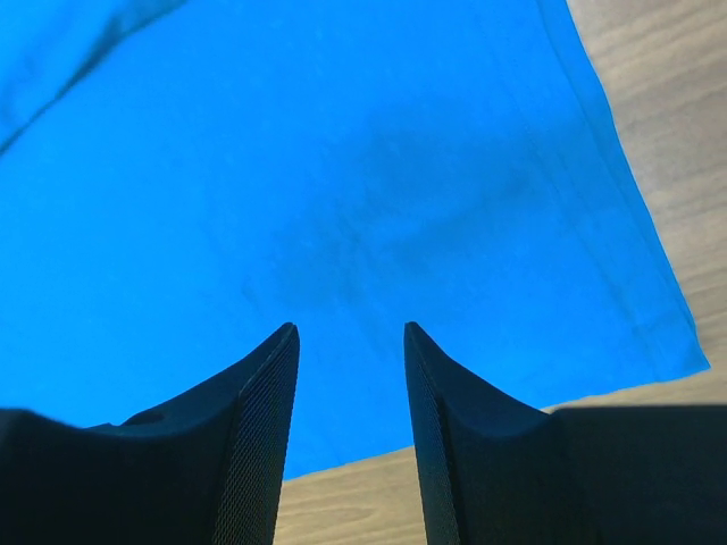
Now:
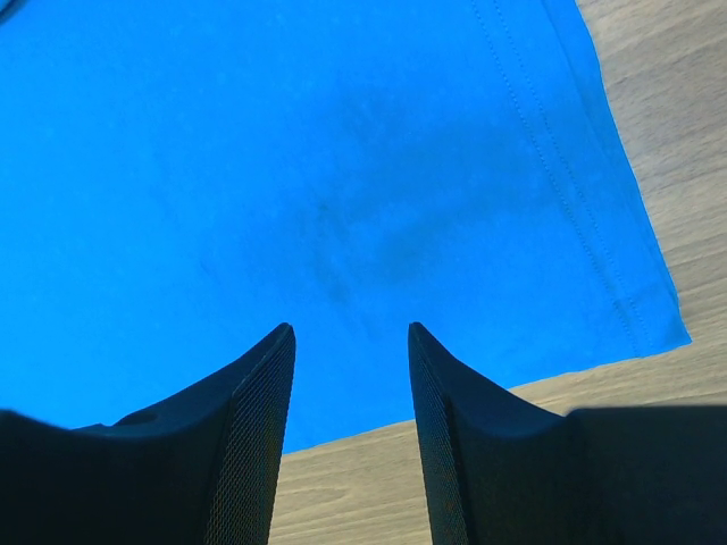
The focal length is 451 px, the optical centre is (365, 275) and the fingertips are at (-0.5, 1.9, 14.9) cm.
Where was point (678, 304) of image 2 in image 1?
[695, 330]
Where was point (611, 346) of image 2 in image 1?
[631, 371]
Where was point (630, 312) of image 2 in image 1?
[646, 335]
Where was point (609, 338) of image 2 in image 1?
[628, 363]
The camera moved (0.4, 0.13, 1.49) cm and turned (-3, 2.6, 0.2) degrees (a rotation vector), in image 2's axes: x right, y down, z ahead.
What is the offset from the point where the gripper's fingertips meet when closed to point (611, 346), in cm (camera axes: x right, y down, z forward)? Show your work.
Same point in image 1: (631, 371)
Lens distortion: small
Without the rotation = (631, 371) rotated by (3, -2.6, -0.2) degrees = (602, 344)
Parallax in x = 602 - 611 = -9 px, too small to triangulate
Depth by eye: about 20.7 cm
Right of the camera = (x - centre x) * depth / focal length = (611 - 365) * 20.7 / 451 = 11.3 cm
Down from the camera = (y - centre y) * depth / focal length = (346 - 275) * 20.7 / 451 = 3.3 cm
Offset = (right, down, depth) - fingertips = (11.3, 3.3, 20.7) - (-0.5, 1.9, 14.9) = (11.8, 1.4, 5.8) cm
Between the fingers? no
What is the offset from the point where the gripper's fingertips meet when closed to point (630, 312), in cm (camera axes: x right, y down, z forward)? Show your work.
Same point in image 1: (646, 335)
Lens distortion: small, but the point shifts too little to triangulate reliably
Depth by eye: about 19.9 cm
Right of the camera = (x - centre x) * depth / focal length = (630 - 365) * 19.9 / 451 = 11.7 cm
Down from the camera = (y - centre y) * depth / focal length = (312 - 275) * 19.9 / 451 = 1.6 cm
Offset = (right, down, depth) - fingertips = (11.7, 1.6, 19.9) - (-0.5, 1.9, 14.9) = (12.2, -0.3, 5.0) cm
Between the fingers? no
